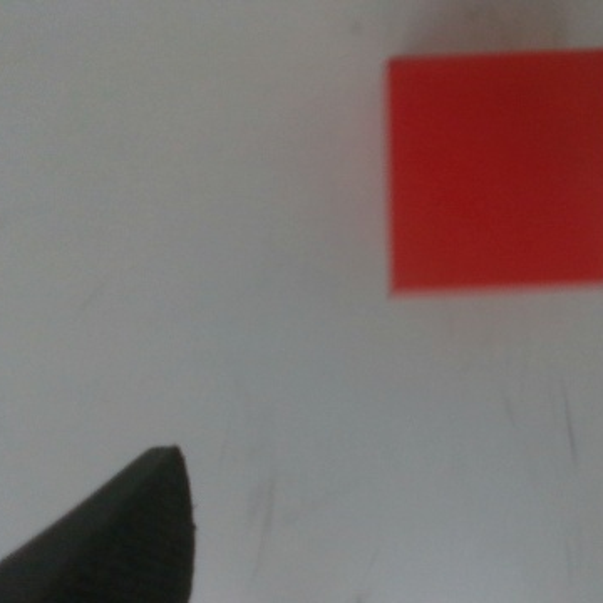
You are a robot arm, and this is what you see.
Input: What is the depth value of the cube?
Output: about 6.5 in
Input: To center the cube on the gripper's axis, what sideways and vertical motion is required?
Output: 0.7 in to the right, 1.6 in up
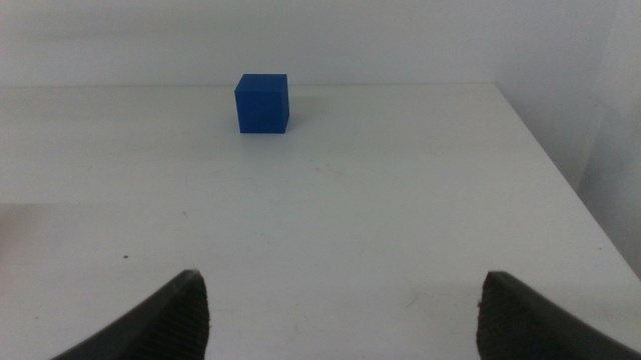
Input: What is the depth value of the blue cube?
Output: about 19.6 in
